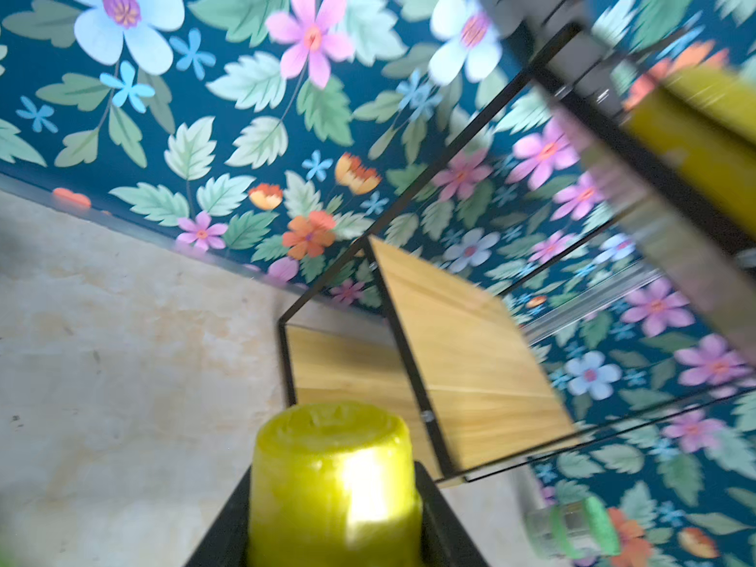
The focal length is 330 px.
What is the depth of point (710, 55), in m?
0.36
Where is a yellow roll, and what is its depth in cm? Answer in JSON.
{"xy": [334, 483], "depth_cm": 6.5}
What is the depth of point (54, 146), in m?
0.30
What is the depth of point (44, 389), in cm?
24.1
